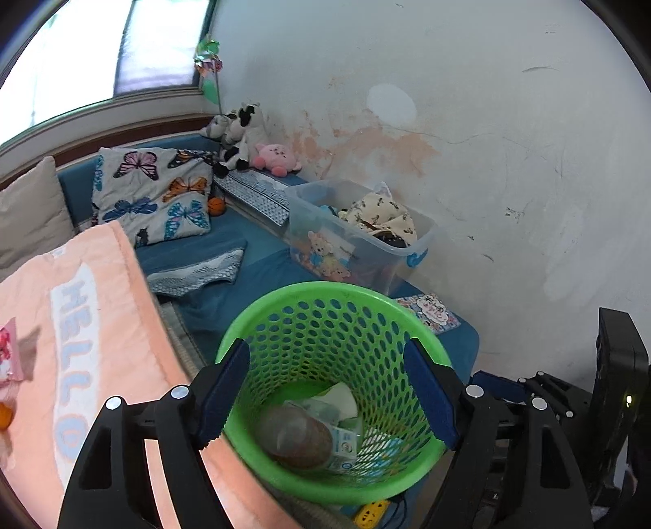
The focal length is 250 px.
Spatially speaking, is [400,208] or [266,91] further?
[266,91]

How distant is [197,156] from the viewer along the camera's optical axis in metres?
0.972

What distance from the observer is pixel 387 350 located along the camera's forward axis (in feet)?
1.160

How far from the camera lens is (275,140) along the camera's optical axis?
109.9cm

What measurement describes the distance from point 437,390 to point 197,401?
0.084m

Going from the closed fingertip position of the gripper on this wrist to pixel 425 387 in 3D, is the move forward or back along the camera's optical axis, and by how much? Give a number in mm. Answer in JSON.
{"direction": "back", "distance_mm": 44}

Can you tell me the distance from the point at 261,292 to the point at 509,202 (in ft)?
2.628

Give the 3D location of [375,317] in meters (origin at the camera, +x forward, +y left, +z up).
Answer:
(0.347, -0.072, -0.057)

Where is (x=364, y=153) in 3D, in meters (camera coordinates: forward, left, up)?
(0.837, -0.146, 0.454)

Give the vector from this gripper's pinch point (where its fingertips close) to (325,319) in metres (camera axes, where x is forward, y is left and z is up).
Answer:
(0.232, -0.001, -0.027)

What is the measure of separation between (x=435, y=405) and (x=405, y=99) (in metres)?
0.884

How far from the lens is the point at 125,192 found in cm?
74.6

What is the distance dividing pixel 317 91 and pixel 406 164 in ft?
1.652

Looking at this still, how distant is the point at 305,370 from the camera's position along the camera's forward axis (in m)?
0.432

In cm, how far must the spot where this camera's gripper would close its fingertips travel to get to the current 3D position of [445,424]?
7.8

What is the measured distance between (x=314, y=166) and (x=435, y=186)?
537 millimetres

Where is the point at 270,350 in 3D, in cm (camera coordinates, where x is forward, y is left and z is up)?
(33.7, 7.6, -10.4)

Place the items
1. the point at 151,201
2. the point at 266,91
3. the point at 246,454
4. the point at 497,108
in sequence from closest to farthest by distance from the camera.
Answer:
the point at 246,454
the point at 497,108
the point at 151,201
the point at 266,91

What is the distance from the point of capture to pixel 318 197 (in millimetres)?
877

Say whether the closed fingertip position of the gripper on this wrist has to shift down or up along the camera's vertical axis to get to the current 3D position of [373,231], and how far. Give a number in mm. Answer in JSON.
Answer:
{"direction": "up", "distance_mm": 158}

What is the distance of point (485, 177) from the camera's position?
59.6 cm

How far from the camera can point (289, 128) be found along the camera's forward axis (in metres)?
1.013

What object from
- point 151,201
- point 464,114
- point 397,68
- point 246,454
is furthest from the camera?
point 151,201

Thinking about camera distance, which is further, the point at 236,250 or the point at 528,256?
the point at 236,250

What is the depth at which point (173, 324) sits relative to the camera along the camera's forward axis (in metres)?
0.570

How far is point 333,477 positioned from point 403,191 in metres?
0.827
